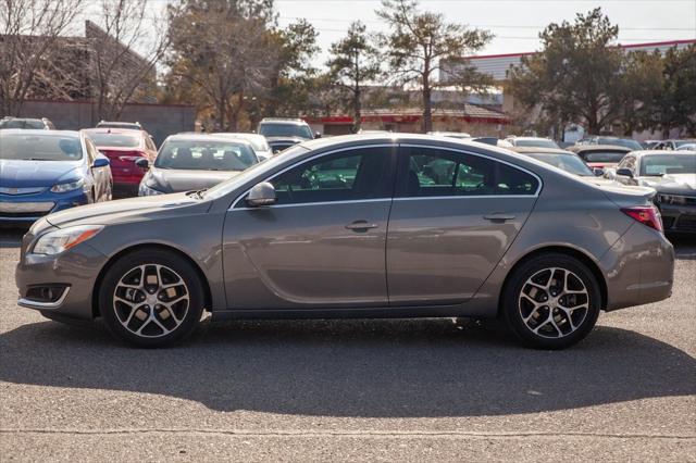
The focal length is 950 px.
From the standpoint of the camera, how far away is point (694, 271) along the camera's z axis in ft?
38.0

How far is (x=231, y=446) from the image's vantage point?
4688 millimetres

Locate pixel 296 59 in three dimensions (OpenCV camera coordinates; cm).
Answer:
(-339, -1132, 6247)

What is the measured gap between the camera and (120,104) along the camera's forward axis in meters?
42.1

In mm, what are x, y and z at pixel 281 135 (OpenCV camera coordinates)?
(-2155, -3101, 30656)

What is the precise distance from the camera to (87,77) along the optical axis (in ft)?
138

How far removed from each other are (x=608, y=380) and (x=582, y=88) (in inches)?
2015

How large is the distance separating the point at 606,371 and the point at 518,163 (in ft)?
5.47

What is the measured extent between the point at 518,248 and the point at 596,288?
651mm

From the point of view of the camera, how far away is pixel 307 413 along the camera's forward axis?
208 inches

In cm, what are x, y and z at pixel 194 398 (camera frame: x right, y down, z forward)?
(-89, 96, 548)

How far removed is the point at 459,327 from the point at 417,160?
156 centimetres

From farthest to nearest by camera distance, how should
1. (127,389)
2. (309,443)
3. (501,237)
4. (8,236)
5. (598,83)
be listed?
(598,83)
(8,236)
(501,237)
(127,389)
(309,443)

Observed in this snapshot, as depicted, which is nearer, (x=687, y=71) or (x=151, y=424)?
(x=151, y=424)

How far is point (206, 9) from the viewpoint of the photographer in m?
53.1

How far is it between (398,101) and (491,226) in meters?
49.0

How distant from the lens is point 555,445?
4.83 meters

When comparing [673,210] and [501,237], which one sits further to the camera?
[673,210]

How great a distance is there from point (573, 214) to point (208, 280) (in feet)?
8.80

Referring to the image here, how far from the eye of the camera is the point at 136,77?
41.1 m

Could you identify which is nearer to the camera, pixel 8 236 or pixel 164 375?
pixel 164 375

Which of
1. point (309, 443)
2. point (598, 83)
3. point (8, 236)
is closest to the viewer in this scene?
point (309, 443)

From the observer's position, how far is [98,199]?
14.0 metres
